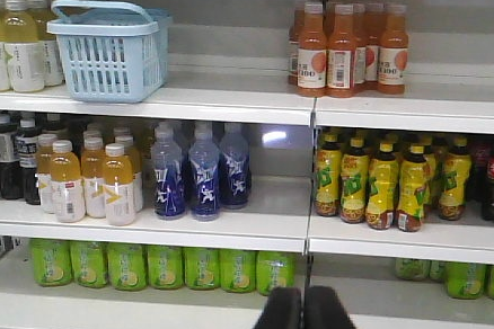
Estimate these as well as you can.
[INFO] the orange juice bottle near [343, 42] measured width: 6 centimetres.
[INFO] the orange juice bottle near [343, 42] overall length: 20 centimetres.
